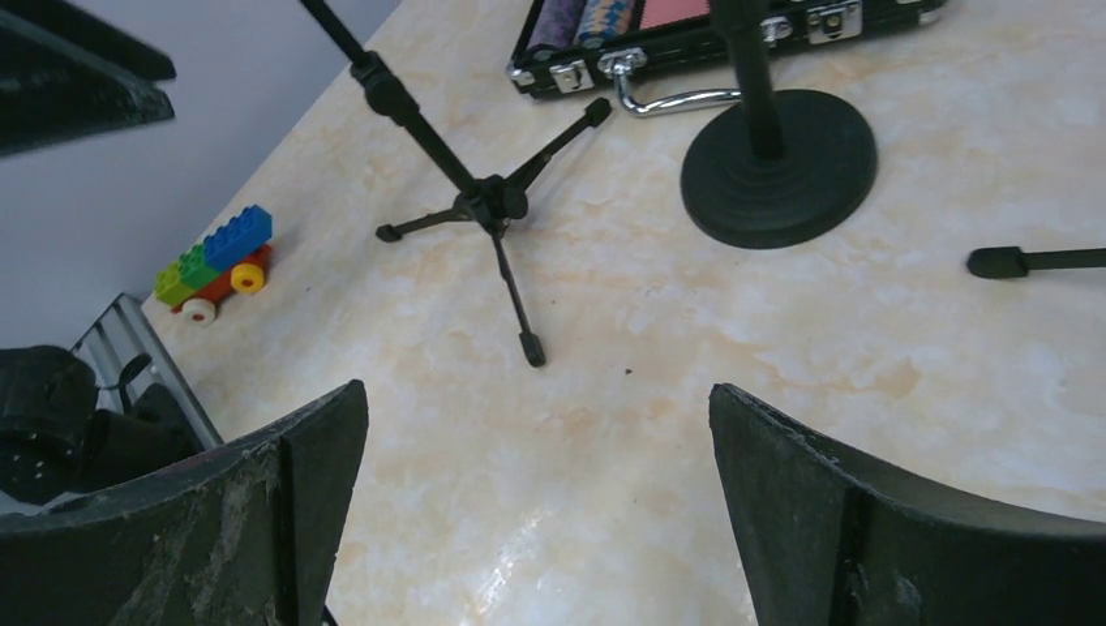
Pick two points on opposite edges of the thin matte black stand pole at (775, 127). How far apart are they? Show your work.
Actual span ~ 9.4 cm
Opposite edges: (716, 117), (874, 144)
Span in pixels = sqrt((874 - 716)**2 + (144 - 117)**2) = 160 px
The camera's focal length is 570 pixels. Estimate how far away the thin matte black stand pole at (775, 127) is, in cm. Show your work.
Depth = focal length * actual span / span in pixels = 570 * 9.4 / 160 = 33.5 cm
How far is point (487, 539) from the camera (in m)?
0.31
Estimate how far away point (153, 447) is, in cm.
43.1
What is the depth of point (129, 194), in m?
0.62
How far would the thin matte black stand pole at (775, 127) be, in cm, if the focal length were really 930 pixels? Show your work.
Depth = focal length * actual span / span in pixels = 930 * 9.4 / 160 = 54.6 cm
